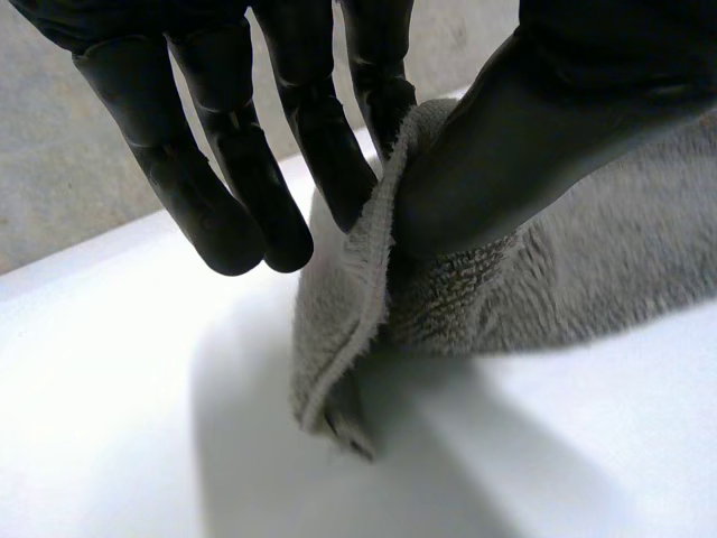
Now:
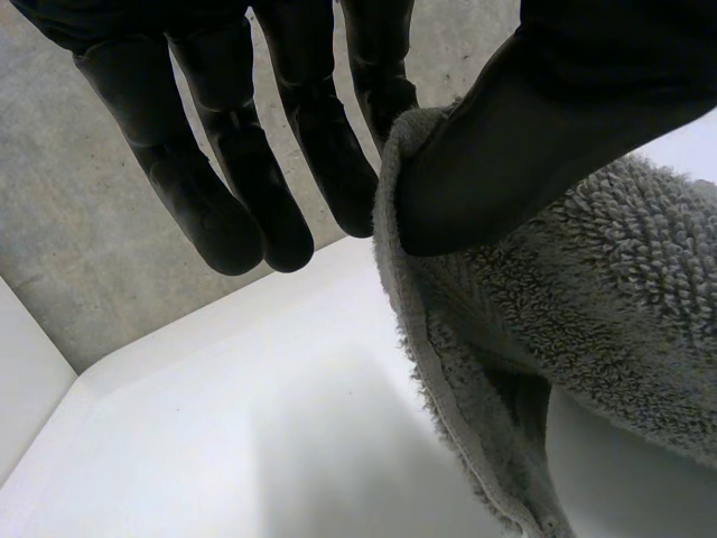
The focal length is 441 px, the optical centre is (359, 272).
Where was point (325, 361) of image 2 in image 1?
[199, 279]
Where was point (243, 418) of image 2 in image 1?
[90, 339]
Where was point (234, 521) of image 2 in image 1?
[36, 448]
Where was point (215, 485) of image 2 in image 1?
[31, 410]
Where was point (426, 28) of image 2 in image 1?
out of view
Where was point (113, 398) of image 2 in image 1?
out of view
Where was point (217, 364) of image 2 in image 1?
[84, 289]
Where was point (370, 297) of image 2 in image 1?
hidden
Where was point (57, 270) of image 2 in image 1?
out of view
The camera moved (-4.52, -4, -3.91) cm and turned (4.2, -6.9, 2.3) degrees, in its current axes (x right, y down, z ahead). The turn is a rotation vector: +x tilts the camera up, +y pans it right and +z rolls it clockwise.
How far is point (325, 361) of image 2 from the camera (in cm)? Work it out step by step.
Match in image 1: (199, 279)
Lens distortion: small
With the camera's turn undone = (199, 279) rotated by (-4.2, 6.9, -2.3) degrees = (257, 316)
Disparity in x = 257 − 325 = -68 px
Pixels from centre = 257 − 359 = -102 px
Depth = (focal length × move right − pixels from centre × move ahead) ÷ disparity = (441 × (-4.52) − (-102) × (-3.91)) ÷ (-68) = (-1993.32 − 398.82) ÷ (-68) = -2392.14 ÷ (-68) = 35.2 cm
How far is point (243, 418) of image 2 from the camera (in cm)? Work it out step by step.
Match in image 1: (90, 339)
Lens distortion: small
With the camera's turn undone = (90, 339) rotated by (-4.2, 6.9, -2.3) degrees = (158, 377)
Disparity in x = 158 − 243 = -85 px
Pixels from centre = 158 − 359 = -201 px
Depth = (focal length × move right − pixels from centre × move ahead) ÷ disparity = (441 × (-4.52) − (-201) × (-3.91)) ÷ (-85) = (-1993.32 − 785.91) ÷ (-85) = -2779.23 ÷ (-85) = 32.7 cm
